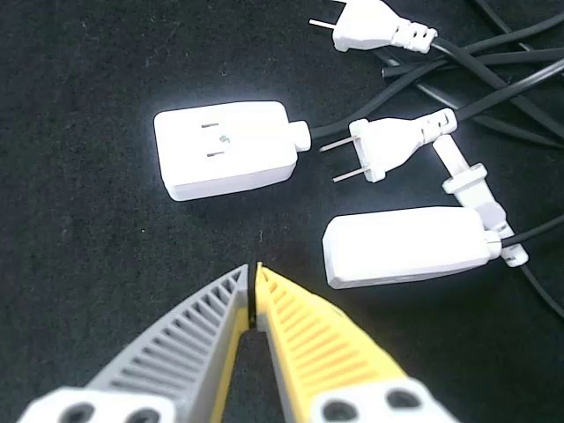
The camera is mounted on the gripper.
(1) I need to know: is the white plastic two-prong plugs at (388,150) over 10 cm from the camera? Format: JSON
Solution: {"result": true}
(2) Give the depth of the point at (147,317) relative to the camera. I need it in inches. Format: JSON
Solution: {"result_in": 5.9}
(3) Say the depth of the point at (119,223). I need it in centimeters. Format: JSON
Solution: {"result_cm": 15.9}
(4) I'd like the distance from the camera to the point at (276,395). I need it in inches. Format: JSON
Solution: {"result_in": 5.5}
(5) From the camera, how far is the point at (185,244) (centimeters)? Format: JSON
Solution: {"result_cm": 15.6}
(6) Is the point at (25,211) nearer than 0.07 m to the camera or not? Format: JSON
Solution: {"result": false}
